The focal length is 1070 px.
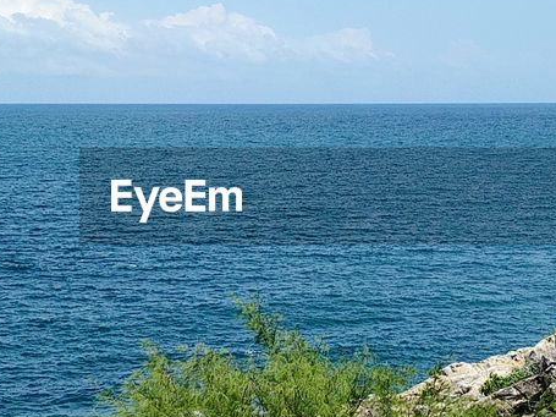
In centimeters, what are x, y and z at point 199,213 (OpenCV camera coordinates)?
(-563, 35, 7737)

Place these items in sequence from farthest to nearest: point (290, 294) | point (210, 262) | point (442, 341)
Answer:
1. point (210, 262)
2. point (290, 294)
3. point (442, 341)

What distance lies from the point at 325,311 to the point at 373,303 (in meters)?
2.63

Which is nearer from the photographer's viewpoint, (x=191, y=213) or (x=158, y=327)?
(x=158, y=327)

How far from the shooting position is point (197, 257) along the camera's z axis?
5775 centimetres

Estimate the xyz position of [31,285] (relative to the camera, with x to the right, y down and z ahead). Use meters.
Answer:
(-11.53, 3.60, 50.44)

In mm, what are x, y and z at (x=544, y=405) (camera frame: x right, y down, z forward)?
(5698, 4208, 22700)

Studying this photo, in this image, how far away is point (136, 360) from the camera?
37883mm

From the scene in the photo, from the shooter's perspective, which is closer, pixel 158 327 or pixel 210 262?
pixel 158 327

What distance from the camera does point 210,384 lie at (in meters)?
16.3

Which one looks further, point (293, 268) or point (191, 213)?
point (191, 213)

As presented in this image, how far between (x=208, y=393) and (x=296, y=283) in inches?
1316

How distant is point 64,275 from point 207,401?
125ft

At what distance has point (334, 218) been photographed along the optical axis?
71.1 meters

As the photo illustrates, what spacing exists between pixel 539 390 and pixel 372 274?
90.8ft

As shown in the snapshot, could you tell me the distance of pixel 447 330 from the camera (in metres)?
41.2

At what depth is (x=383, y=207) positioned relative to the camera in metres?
77.5

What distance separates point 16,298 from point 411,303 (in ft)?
57.0

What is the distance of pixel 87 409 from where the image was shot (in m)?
32.2

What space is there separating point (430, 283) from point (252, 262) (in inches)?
400

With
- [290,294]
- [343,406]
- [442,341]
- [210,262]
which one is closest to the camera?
[343,406]

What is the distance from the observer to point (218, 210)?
77.1 m

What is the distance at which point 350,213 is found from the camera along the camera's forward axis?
242 ft
